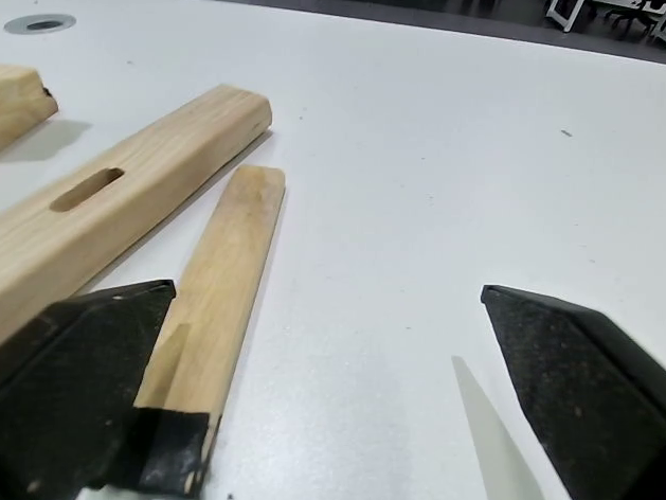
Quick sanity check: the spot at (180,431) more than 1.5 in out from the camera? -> Yes.
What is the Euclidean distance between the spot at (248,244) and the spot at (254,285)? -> 0.7 in.
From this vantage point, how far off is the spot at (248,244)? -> 5.0 in.
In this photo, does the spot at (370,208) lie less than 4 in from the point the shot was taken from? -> No.
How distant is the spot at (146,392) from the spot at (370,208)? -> 4.7 in.
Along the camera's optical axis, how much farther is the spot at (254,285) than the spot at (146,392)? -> 1.2 in.
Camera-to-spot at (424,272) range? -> 5.4 in.
